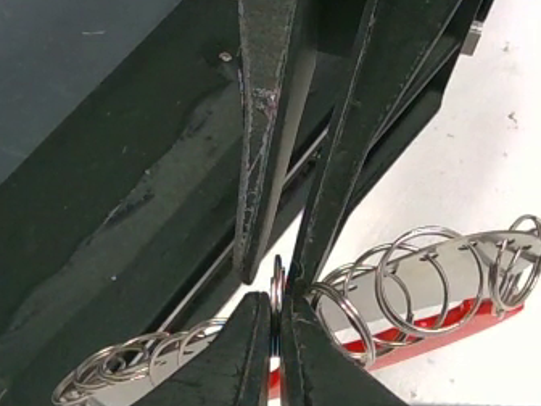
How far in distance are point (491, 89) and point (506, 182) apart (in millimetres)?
64

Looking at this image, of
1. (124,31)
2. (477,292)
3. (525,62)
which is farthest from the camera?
(124,31)

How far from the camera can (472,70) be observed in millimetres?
392

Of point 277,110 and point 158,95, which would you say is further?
point 158,95

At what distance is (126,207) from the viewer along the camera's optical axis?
0.371 metres

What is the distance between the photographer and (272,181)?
148mm

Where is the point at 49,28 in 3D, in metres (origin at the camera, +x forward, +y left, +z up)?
(0.435, 0.149, 0.117)

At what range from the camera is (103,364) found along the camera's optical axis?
0.179m

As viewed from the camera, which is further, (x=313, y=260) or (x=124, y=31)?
(x=124, y=31)

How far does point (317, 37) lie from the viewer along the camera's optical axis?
0.159 meters

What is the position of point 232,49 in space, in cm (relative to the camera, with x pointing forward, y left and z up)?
(41.2, 2.4, 9.8)

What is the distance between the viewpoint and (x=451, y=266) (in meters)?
0.137

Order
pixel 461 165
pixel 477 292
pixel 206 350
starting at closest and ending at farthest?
pixel 206 350
pixel 477 292
pixel 461 165

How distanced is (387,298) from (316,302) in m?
0.016

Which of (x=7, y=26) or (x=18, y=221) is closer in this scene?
(x=18, y=221)

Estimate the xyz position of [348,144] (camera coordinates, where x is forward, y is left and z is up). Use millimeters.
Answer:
(138, -17, 13)

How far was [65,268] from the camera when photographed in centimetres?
35.8

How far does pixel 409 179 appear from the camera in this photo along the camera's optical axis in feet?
1.192

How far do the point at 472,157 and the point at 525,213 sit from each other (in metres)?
0.044

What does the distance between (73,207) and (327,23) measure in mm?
255

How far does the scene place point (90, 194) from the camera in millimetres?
377

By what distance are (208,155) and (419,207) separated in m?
0.127

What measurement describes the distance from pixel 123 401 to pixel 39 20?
341mm
